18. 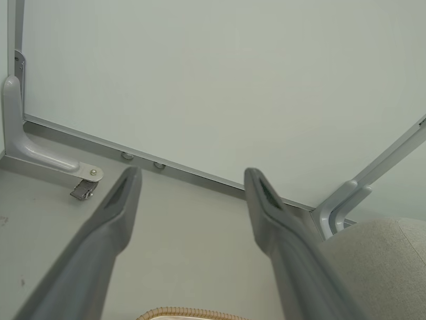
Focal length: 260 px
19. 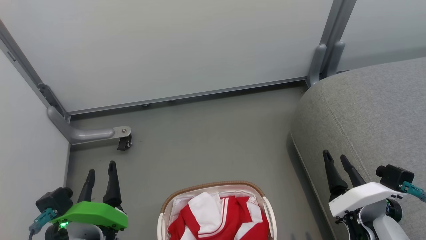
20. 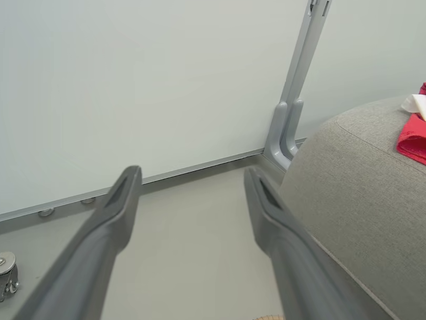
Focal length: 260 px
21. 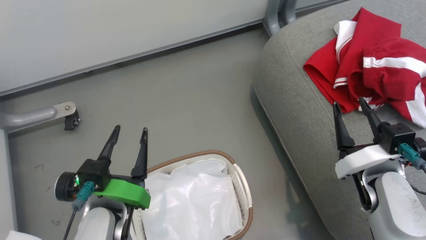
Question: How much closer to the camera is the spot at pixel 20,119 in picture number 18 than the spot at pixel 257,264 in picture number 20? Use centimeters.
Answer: 13cm

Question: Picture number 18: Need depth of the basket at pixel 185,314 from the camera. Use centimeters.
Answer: approx. 38cm

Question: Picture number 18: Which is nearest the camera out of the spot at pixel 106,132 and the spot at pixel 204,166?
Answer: the spot at pixel 106,132

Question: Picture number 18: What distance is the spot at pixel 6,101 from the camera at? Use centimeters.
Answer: approx. 41cm

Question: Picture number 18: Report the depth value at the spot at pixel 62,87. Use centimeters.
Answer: approx. 54cm

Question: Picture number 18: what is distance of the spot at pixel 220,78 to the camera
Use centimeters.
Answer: approx. 57cm

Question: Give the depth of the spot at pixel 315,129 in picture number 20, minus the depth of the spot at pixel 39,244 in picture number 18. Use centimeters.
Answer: 46cm

